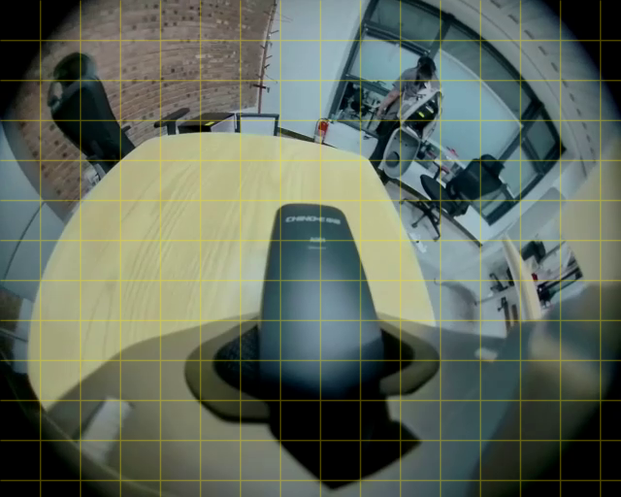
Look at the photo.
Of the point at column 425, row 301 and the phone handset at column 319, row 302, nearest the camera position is the phone handset at column 319, row 302.
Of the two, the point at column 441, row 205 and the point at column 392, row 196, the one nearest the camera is the point at column 441, row 205.
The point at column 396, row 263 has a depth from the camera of 17 cm.
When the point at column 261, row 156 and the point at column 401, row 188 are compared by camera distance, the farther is the point at column 401, row 188.
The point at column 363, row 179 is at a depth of 26 cm.
